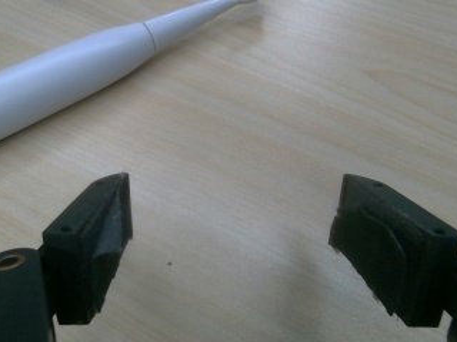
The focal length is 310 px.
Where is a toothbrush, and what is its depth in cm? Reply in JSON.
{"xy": [39, 76], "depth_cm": 13.6}
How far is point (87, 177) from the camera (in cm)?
13.4
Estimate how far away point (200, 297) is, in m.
0.114
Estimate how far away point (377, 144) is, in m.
0.147
